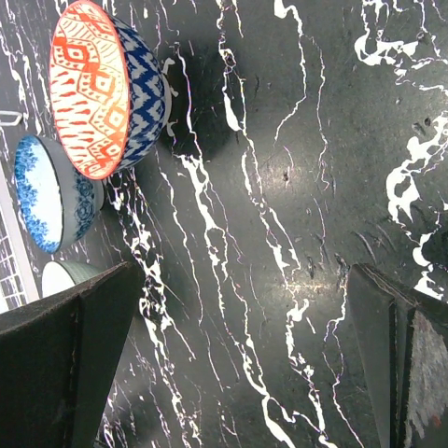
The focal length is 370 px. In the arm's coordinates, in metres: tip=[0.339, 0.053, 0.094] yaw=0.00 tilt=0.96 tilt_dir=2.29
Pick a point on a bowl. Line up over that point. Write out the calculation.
Bowl: pixel (109, 88)
Going straight down, the gripper lands at: (341, 235)
Gap right in the picture ≈ -0.204 m
Gap up in the picture ≈ 0.095 m
Picture right, in the arm's axes = (cos(yaw), sin(yaw)) = (cos(0.00), sin(0.00)) = (1.000, 0.000)
Picture up, in the arm's axes = (-sin(yaw), cos(yaw)) = (0.000, 1.000)
Move = gap right × picture right + gap up × picture up = -0.204 × (1.000, 0.000) + 0.095 × (0.000, 1.000) = (-0.204, 0.095) m
Target = tip + move = (0.339, 0.053) + (-0.204, 0.095) = (0.135, 0.148) m
Length of the move = √((-0.204)² + 0.095²) = 0.225 m
Lined up to begin with (within 0.02 m)? 0.225 ≥ 0.02, so no
